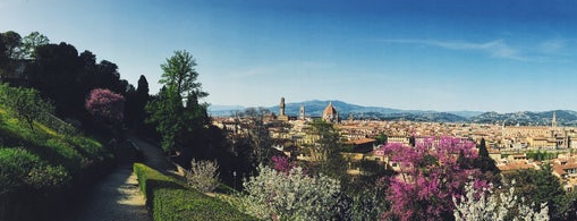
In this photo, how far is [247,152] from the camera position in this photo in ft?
121

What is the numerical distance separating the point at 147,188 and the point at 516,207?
21182mm

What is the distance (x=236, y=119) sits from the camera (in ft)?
162

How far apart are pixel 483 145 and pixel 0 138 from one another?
146ft

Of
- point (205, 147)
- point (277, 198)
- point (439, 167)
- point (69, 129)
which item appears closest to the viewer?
point (277, 198)

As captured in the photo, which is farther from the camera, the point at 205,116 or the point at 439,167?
the point at 205,116

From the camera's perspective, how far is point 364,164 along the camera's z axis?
113ft

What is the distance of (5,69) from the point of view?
1550 inches

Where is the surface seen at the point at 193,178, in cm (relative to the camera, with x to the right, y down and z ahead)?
(-508, 368, 2123)

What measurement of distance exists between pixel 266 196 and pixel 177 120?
20.8 metres

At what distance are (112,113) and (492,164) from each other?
37.7 m

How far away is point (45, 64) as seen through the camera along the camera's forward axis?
38685 millimetres

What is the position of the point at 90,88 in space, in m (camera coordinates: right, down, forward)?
(-20.72, -2.26, 42.12)

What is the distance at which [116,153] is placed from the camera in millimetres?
31179

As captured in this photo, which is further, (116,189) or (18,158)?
(116,189)

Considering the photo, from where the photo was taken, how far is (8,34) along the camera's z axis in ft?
152

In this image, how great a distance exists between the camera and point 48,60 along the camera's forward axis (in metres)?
38.8

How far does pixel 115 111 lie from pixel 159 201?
29569 millimetres

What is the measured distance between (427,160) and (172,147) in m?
22.6

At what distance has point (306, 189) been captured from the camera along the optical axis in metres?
13.3

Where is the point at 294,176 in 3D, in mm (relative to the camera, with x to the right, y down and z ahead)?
(240, 2428, 14221)

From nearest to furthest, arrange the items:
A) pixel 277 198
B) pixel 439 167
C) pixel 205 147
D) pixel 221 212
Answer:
pixel 221 212, pixel 277 198, pixel 439 167, pixel 205 147
